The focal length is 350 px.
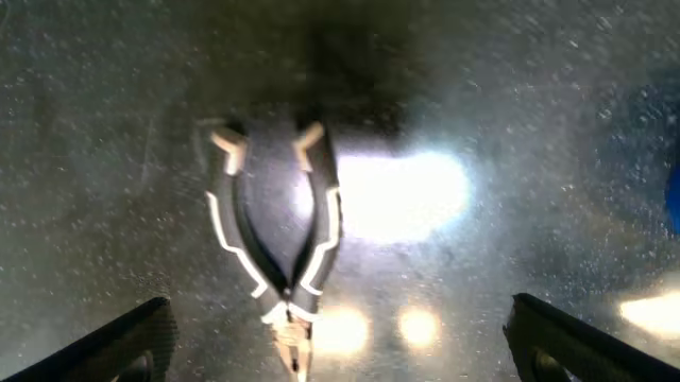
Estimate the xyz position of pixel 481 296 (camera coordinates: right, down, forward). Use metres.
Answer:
(0.081, 0.057, 0.185)

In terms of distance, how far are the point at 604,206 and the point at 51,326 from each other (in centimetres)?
29.2

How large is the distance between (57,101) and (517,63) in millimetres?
190

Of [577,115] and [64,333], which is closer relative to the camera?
[577,115]

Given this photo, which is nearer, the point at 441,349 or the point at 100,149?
the point at 100,149

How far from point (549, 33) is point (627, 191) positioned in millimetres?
88

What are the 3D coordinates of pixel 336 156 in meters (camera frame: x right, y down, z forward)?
(0.002, -0.016, 0.153)

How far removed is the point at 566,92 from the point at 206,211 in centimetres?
16.8

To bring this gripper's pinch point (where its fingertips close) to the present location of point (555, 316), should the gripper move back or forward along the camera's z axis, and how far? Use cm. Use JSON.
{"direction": "back", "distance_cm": 2.0}

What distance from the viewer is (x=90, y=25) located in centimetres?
13.0

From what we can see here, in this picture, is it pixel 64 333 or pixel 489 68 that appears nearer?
pixel 489 68

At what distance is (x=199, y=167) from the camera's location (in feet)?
0.502

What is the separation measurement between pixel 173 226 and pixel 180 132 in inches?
1.83

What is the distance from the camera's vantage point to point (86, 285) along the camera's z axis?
175mm

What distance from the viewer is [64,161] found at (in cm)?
15.0

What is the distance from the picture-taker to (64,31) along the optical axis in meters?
0.131

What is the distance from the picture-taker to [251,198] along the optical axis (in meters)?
0.160

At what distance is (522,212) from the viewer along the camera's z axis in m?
0.167

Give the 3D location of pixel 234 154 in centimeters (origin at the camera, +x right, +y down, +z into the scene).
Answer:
(-3.8, -1.5, 13.4)

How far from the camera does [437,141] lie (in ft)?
0.498

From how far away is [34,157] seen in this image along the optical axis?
0.149m

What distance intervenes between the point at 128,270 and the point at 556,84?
21.6 cm

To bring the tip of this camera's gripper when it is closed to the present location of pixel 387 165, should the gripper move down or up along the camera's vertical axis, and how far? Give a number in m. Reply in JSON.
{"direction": "up", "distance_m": 0.048}

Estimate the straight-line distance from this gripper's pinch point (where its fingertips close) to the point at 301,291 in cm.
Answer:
6.8

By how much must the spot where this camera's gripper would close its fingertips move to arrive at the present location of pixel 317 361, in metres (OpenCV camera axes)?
(-0.009, 0.063, 0.103)
